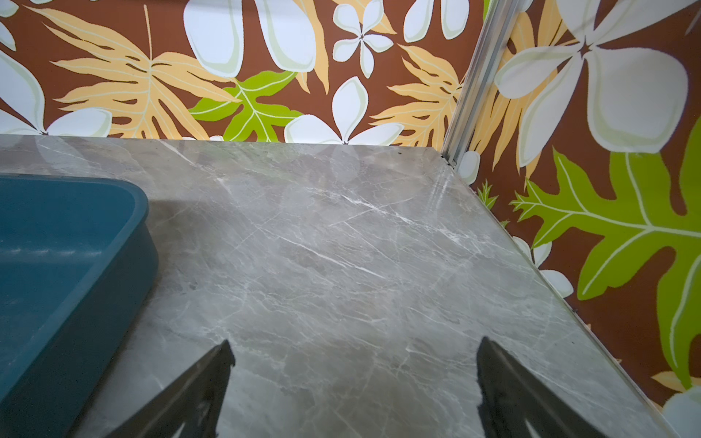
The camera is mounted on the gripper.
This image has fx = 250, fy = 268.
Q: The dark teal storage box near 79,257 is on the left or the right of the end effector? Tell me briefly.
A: Left, as far as I can tell.
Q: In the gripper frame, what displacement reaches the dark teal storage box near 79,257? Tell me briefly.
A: It's 24.1 cm left, 3.8 cm down and 11.6 cm forward.
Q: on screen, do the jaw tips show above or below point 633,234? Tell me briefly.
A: In the 2D image, the jaw tips are below point 633,234.
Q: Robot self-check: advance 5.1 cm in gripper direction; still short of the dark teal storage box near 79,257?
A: yep
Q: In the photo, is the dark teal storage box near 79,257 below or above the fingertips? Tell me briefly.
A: In the photo, the dark teal storage box near 79,257 is above the fingertips.
